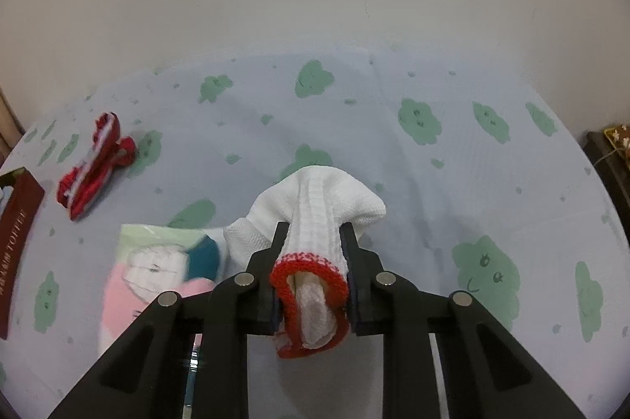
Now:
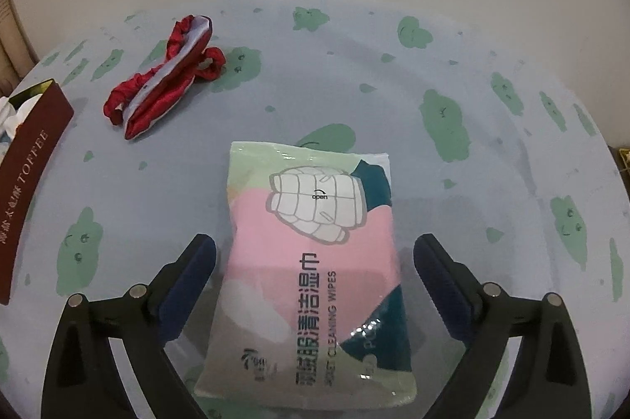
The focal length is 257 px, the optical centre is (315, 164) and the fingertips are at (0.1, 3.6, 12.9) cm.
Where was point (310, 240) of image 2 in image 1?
[140, 302]
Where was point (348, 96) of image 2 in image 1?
[219, 169]
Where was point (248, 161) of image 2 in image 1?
[127, 240]
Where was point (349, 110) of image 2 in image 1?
[216, 184]
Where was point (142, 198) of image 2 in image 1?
[79, 265]
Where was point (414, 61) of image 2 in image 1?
[300, 114]
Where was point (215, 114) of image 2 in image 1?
[123, 198]
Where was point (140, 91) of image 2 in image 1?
[74, 183]
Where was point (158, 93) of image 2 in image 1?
[85, 185]
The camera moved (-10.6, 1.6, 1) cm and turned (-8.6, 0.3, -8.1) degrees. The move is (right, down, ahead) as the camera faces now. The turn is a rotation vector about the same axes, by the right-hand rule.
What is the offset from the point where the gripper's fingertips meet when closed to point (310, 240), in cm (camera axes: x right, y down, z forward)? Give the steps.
Match in image 1: (140, 302)
Lens distortion: too large to triangulate
Estimated depth ≈ 10.4 cm
Right of the camera = (x - centre x) * depth / focal length = (310 - 315) * 10.4 / 257 = -0.2 cm
Down from the camera = (y - centre y) * depth / focal length = (240 - 164) * 10.4 / 257 = 3.1 cm
From the fingertips = (right, down, depth) - fingertips = (-0.2, 3.1, 10.4) - (0.1, 3.6, 12.9) = (-0.3, -0.5, -2.5) cm
Between the fingers? maybe
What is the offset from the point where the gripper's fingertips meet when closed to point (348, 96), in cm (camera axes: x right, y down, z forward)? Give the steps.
Match in image 1: (219, 169)
Lens distortion: small
With the camera's turn undone = (219, 169) rotated by (8.6, -0.3, 8.1) degrees = (219, 116)
Shift in x = 219 - 348 = -129 px
Pixels from centre = 219 - 315 = -96 px
Depth = (focal length * move right - pixels from centre * move ahead) / shift = (257 * (-10.6) - (-96) * 1) / (-129) = (-2724.2 - (-96)) / (-129) = -2628.2 / (-129) = 20.4 cm
Right of the camera ≈ 2.7 cm
Down from the camera ≈ -5.6 cm
From the fingertips = (right, down, depth) - fingertips = (2.7, -5.6, 20.4) - (0.1, 3.6, 12.9) = (2.6, -9.2, 7.5) cm
Between the fingers? no
